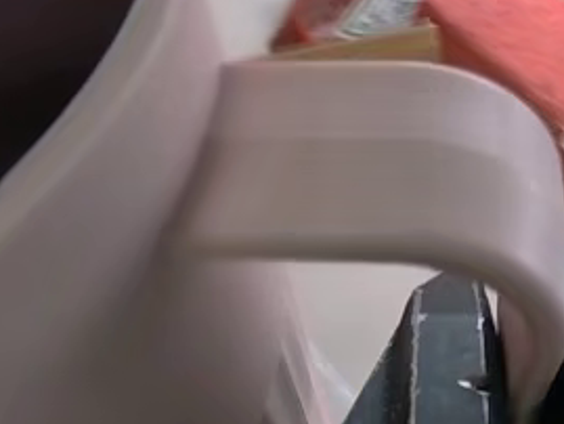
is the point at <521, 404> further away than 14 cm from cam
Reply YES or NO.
NO
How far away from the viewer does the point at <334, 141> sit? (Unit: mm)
70 mm
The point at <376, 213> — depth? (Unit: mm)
64 mm
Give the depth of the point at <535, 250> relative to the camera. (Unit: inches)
2.4 in
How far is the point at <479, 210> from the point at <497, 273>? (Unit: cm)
0.5 cm
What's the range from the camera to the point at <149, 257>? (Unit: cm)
7.0 cm
